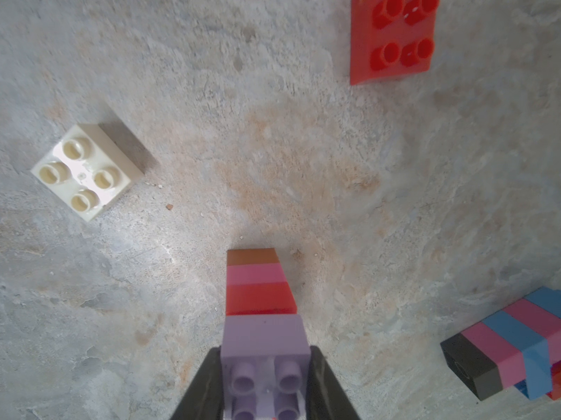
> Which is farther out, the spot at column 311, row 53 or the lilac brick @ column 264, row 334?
spot at column 311, row 53
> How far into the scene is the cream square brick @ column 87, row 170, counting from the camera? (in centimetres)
11
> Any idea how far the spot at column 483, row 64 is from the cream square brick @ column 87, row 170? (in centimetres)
22
